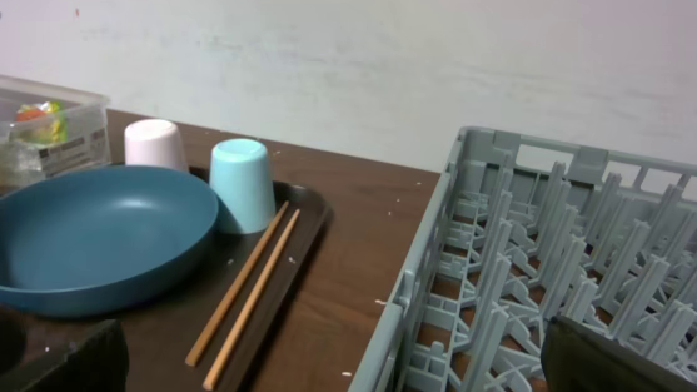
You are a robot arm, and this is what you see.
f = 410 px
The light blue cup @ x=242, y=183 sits thirty-three centimetres from the gripper's fingertips.
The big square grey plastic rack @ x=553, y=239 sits thirty-four centimetres from the gripper's fingertips.
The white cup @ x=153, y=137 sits forty-one centimetres from the gripper's fingertips.
